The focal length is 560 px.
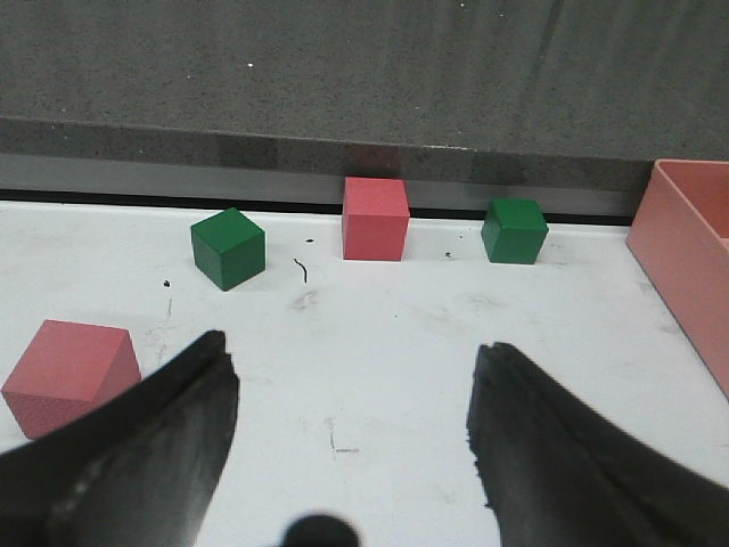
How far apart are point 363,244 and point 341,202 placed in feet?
0.264

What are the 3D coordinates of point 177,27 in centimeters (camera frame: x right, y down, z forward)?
(-23.5, -27.5, 70.3)

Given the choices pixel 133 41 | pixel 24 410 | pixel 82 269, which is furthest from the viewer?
pixel 133 41

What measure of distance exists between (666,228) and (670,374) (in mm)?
145

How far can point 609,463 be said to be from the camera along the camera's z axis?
7.4 centimetres

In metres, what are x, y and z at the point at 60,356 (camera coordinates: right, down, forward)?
(-0.205, 0.073, 0.380)

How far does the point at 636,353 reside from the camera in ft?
1.684

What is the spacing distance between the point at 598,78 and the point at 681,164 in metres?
0.208

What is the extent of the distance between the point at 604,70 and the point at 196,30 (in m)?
0.533

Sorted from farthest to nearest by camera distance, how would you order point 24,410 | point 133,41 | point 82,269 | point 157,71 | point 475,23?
point 475,23 → point 133,41 → point 157,71 → point 82,269 → point 24,410

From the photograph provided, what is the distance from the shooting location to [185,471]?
9.0 cm

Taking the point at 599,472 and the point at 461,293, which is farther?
the point at 461,293

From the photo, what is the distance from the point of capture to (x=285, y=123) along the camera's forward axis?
565 mm

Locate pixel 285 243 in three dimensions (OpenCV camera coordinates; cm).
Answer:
(-8.2, -0.5, 57.3)

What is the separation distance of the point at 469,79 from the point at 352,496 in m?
0.501

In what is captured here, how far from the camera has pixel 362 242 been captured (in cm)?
54.9

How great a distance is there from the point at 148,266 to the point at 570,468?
1.667ft

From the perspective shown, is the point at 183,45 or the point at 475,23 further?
the point at 475,23

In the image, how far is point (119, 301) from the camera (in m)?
0.496

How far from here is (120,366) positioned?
1.295 ft

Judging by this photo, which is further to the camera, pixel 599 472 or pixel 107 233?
pixel 107 233

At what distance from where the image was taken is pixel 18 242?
536mm

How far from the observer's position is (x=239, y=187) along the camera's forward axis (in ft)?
1.937
